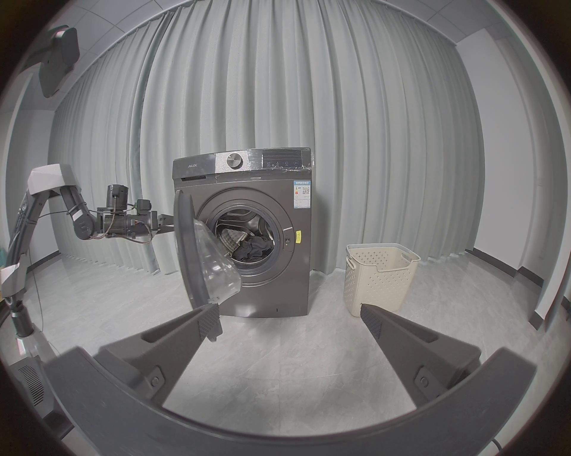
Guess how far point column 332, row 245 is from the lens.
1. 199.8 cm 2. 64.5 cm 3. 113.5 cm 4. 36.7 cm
3
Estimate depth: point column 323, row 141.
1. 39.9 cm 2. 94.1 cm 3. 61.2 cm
2
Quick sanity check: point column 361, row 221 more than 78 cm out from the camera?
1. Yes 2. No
1
